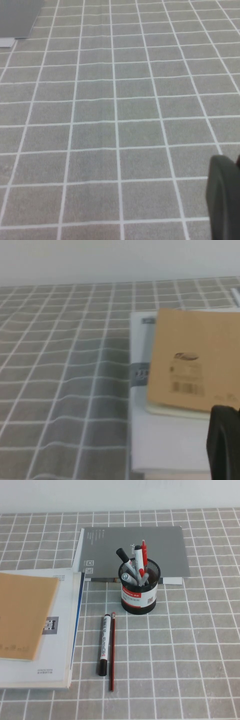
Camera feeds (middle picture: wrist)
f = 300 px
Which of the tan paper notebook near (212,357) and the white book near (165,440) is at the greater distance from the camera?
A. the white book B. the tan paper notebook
B
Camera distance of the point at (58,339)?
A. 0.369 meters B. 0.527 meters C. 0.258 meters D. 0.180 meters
B
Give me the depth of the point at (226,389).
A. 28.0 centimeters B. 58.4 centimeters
A
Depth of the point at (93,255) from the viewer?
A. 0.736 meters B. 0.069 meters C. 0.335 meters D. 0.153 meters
A
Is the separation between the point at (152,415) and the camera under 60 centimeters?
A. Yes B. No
A
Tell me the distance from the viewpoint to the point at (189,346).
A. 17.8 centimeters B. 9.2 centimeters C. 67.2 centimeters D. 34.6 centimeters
D
